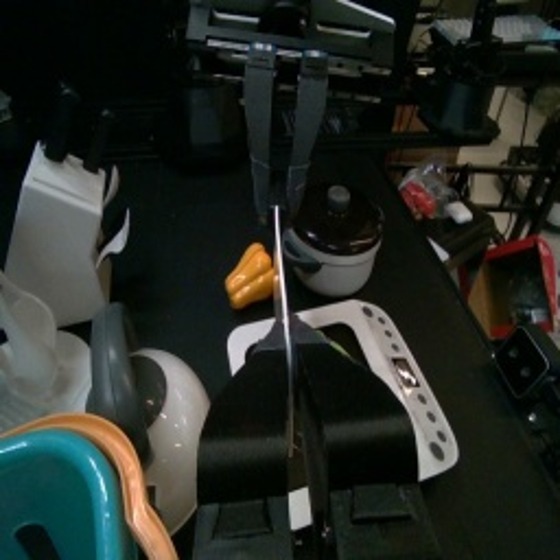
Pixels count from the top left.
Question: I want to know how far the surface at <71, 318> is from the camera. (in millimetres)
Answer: 413 mm

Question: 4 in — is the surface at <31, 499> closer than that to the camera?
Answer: no

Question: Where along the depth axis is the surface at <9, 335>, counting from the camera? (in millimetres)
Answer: 283 mm

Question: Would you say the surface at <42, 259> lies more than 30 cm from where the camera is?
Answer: yes

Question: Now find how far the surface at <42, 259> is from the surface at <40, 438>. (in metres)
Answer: 0.26 m

